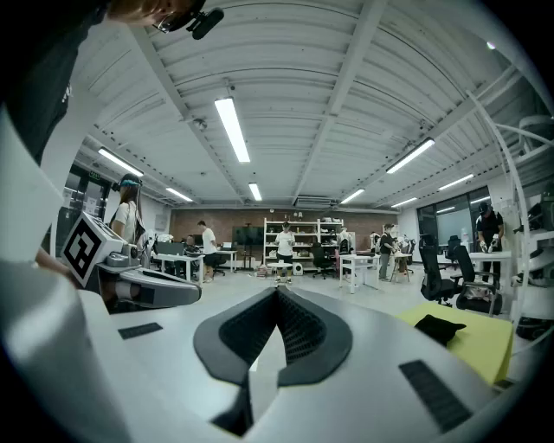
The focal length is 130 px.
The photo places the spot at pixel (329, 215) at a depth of 16.3 ft.
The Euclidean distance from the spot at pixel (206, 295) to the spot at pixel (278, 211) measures 12.1 ft.
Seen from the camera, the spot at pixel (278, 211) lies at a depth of 16.4 ft.
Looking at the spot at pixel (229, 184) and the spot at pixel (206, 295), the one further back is the spot at pixel (229, 184).
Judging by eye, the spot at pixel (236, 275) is 12.2 ft from the camera.
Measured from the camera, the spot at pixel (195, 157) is 7.8 ft away.
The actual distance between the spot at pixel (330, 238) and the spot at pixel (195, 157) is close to 16.0 ft.
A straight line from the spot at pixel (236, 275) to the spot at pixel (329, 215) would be 13.0 ft long.
